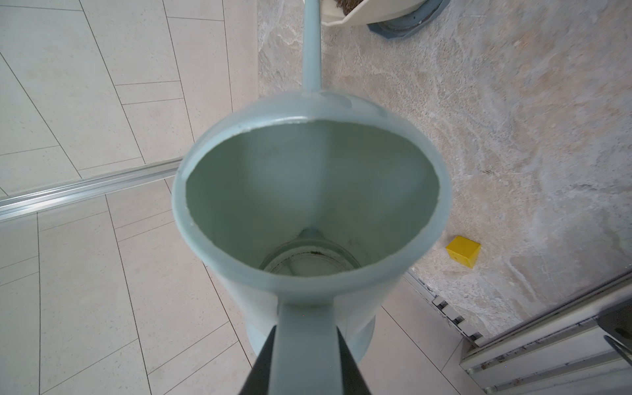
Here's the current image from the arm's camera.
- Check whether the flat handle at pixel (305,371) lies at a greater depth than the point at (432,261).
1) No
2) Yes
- 1
